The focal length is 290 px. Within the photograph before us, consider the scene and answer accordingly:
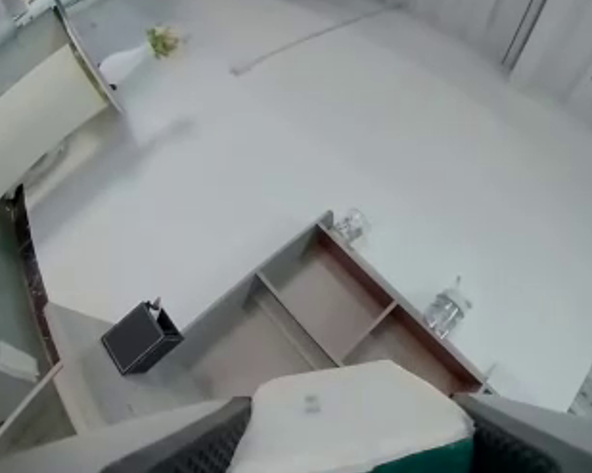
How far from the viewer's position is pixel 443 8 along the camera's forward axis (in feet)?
4.821

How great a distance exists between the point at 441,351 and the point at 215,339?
0.622 m

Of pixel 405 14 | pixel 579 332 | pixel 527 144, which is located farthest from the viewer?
pixel 405 14

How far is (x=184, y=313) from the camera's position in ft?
2.824

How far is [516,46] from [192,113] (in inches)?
71.13

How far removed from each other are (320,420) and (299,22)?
83.57 inches

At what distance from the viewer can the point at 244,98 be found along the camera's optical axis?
4.266 ft

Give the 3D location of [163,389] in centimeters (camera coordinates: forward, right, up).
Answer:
(56.5, -29.6, -32.1)

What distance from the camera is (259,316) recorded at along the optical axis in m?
0.818

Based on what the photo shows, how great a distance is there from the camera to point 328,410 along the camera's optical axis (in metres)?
0.096

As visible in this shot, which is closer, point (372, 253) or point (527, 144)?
point (372, 253)

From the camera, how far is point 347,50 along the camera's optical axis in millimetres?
1437

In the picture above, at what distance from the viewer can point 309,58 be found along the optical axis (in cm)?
142.2

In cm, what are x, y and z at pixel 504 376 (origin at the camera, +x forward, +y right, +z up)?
(64.0, 59.5, -40.7)

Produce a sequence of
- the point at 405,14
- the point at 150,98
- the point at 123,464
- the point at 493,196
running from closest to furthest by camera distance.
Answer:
the point at 123,464, the point at 493,196, the point at 150,98, the point at 405,14

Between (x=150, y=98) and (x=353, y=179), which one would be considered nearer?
(x=353, y=179)

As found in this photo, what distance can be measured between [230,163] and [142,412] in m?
0.885

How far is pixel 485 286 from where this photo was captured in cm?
77.3

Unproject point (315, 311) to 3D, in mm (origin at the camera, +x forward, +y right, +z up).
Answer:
(811, 51, -215)

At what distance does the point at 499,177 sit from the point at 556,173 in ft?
1.093

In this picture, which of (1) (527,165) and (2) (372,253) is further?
(1) (527,165)

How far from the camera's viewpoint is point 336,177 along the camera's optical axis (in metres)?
1.027

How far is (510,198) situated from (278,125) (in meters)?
0.973
